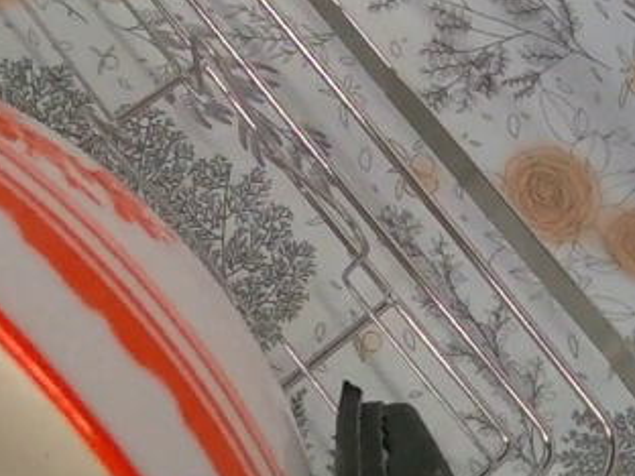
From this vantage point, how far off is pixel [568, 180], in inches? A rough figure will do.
14 inches.
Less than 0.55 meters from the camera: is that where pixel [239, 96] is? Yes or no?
Yes.
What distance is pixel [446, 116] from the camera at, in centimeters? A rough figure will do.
35 centimeters.
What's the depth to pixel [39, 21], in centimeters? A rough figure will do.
34 centimeters.
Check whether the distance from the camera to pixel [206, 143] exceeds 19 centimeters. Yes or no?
Yes.
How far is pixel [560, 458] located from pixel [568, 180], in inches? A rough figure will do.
4 inches.
